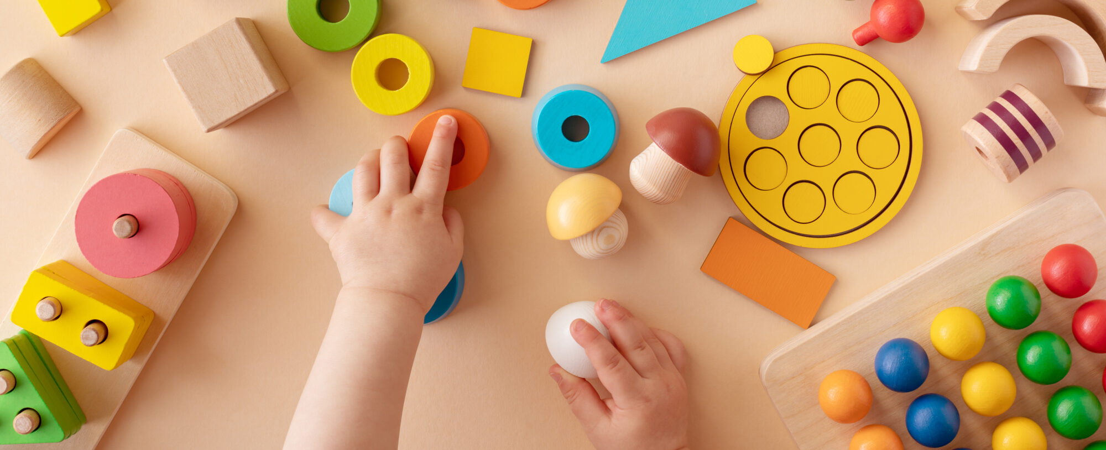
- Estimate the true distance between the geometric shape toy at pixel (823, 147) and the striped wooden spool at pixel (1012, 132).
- Roughly 10.4 cm.
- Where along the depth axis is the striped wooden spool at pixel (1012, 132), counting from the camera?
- Roughly 38.3 cm.
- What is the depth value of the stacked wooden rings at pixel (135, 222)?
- Roughly 37.1 cm.
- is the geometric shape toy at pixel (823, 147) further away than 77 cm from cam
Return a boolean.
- False
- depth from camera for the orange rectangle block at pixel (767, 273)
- Roughly 40.6 cm.
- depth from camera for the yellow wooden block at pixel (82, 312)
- Roughly 38.0 cm.
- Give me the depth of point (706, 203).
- Roughly 40.6 cm.
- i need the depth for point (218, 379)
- Roughly 41.3 cm.
